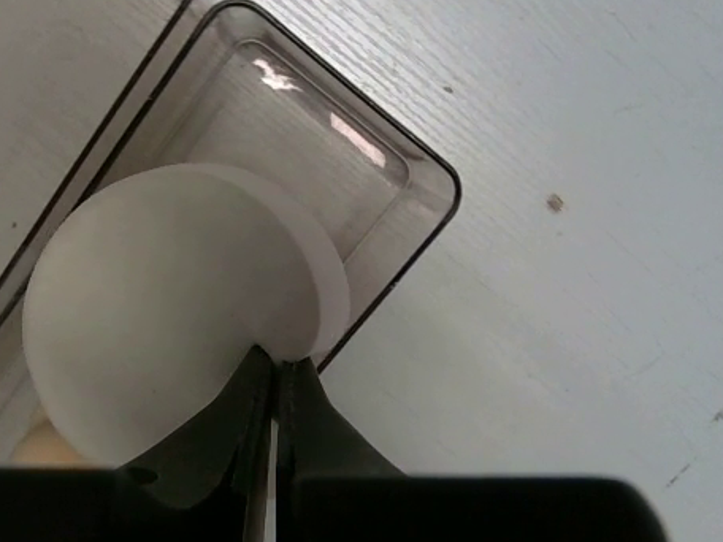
The camera's distance to the spot at pixel (x=244, y=308) comes out to 138 millimetres.
The estimated distance from the spot at pixel (x=346, y=246) to the spot at pixel (x=244, y=308) is 89 millimetres.
Measured in 3D, the distance from the spot at pixel (x=614, y=89) to the spot at pixel (x=590, y=366) is 101 millimetres.
